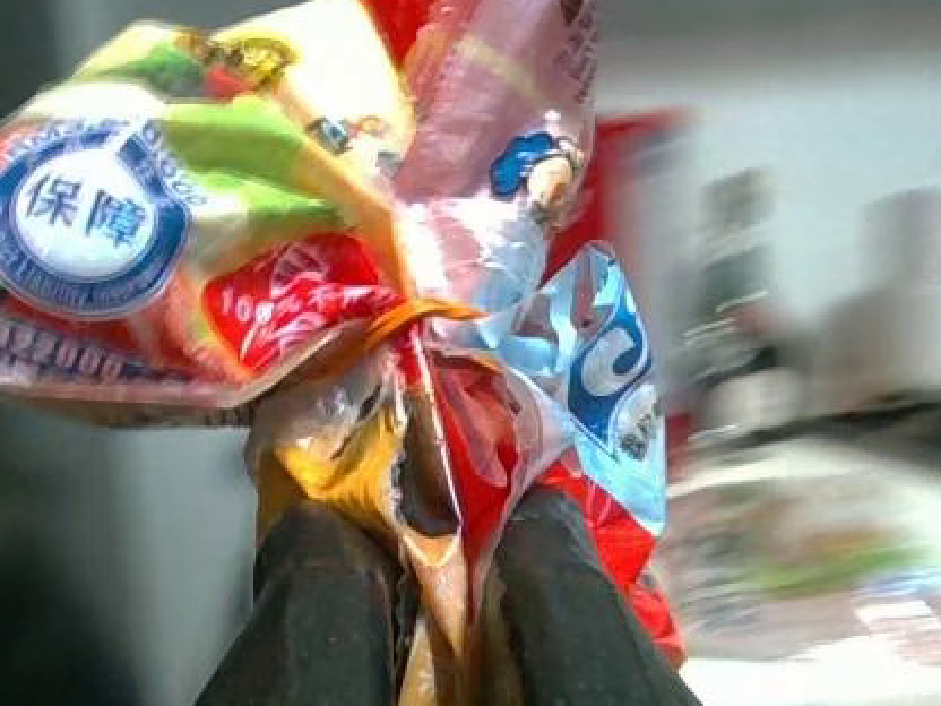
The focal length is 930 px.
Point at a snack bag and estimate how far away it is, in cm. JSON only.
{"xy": [290, 218], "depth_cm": 9.7}
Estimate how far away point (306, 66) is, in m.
0.115
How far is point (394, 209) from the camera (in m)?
0.105
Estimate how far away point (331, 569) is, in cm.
7.6
